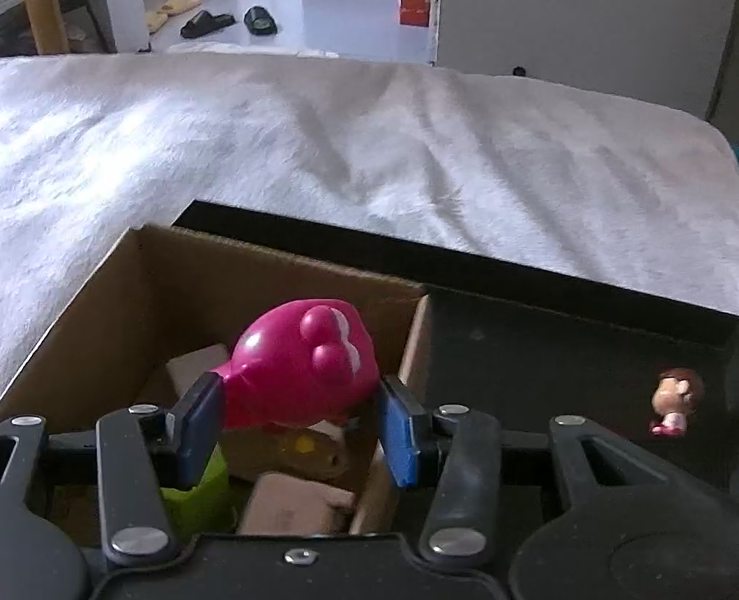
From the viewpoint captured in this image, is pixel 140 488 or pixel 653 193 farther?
pixel 653 193

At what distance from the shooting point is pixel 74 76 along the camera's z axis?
0.660 m

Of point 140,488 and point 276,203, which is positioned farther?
point 276,203

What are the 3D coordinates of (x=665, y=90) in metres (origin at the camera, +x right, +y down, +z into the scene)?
(0.956, -0.627, 1.423)

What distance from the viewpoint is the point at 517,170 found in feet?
1.597

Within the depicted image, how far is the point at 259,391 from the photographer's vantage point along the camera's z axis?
126 mm

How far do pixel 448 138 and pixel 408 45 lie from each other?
159.1 centimetres

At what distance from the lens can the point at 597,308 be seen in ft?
1.124

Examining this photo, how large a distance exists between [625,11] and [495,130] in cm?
117.3

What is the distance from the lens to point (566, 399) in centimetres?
31.0

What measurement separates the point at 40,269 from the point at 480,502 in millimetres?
402

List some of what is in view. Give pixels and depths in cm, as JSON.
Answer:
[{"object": "box", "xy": [140, 299], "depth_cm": 27.2}, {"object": "pink toy", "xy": [301, 368], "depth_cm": 12.6}]

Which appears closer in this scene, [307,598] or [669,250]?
[307,598]

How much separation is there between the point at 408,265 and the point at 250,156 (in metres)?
0.218

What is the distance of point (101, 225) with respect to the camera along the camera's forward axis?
0.399m

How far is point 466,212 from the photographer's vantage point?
0.452m

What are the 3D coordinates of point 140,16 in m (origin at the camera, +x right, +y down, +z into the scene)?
(-0.858, -1.083, 1.716)

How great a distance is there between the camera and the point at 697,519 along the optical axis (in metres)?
0.059
